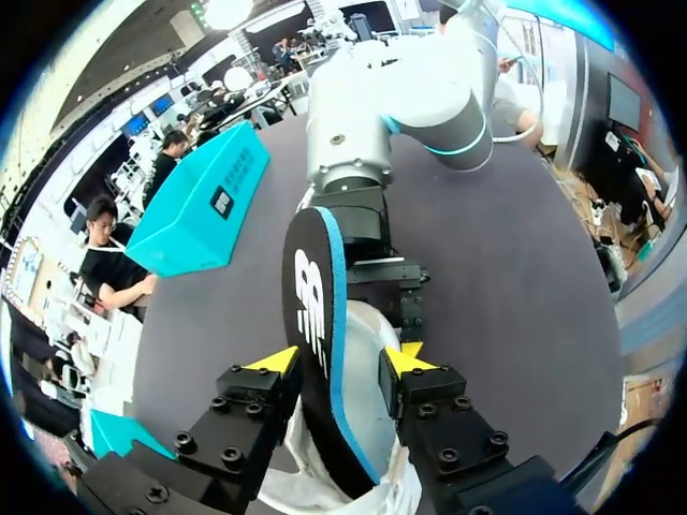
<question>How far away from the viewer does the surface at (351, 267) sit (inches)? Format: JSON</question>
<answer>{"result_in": 8.3}</answer>
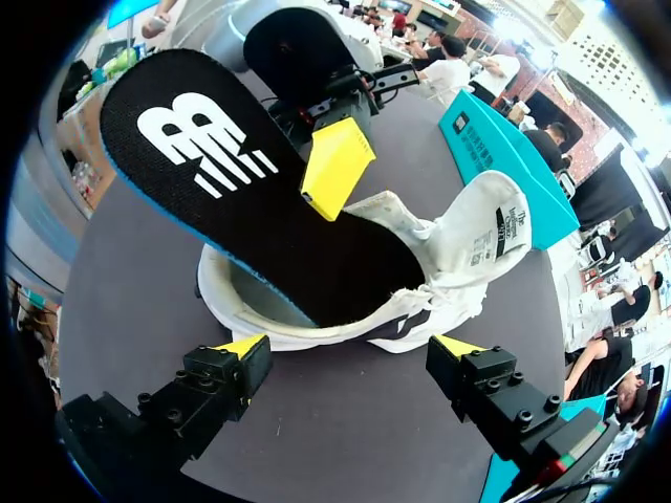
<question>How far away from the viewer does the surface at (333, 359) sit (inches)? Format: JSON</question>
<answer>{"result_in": 7.6}</answer>
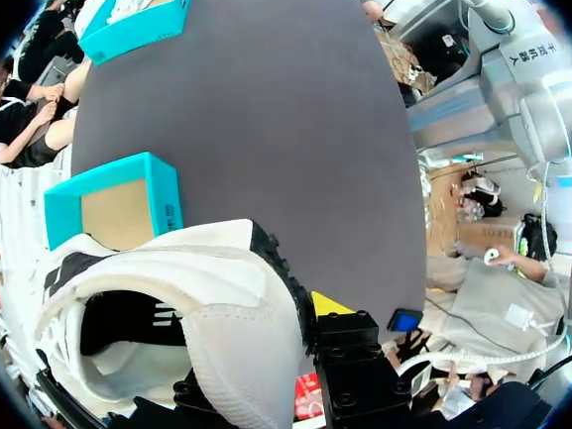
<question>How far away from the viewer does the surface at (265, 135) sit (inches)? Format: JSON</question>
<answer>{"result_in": 16.9}</answer>
